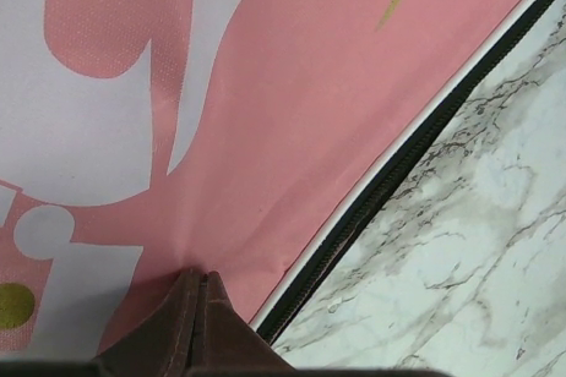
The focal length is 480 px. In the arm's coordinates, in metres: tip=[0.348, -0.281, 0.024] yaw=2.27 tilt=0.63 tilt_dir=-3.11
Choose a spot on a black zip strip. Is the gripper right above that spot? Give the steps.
Black zip strip: at (393, 173)
Where the gripper would land: (195, 274)
Offset right in the image ≈ 0.077 m
Offset up in the image ≈ 0.024 m
Image right, in the arm's axes = (cos(yaw), sin(yaw)) = (cos(2.27), sin(2.27)) = (-0.644, 0.765)
Image up, in the arm's axes = (-sin(yaw), cos(yaw)) = (-0.765, -0.644)
Move = offset right × image right + offset up × image up = 0.077 × (-0.644, 0.765) + 0.024 × (-0.765, -0.644) = (-0.068, 0.043) m
Target = tip + move = (0.348, -0.281) + (-0.068, 0.043) = (0.280, -0.238) m
Distance to move = √((-0.068)² + 0.043²) = 0.080 m
Lined up (within 0.02 m)? 0.080 ≥ 0.02, so no
